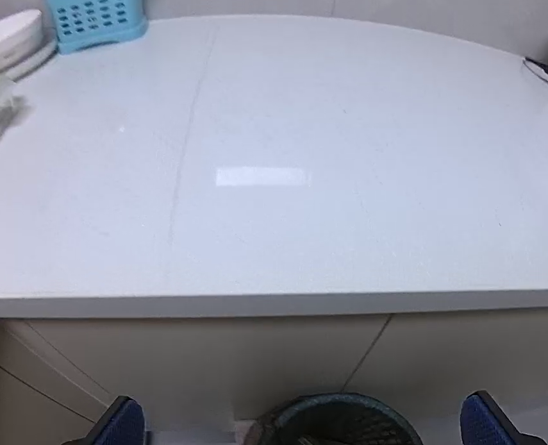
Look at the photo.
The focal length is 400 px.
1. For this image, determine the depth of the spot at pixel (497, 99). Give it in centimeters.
The spot at pixel (497, 99) sits about 51.2 cm away.
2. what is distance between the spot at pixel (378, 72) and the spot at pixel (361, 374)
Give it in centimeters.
I get 42.8 cm.
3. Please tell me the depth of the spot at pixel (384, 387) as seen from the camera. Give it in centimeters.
Roughly 57.9 cm.
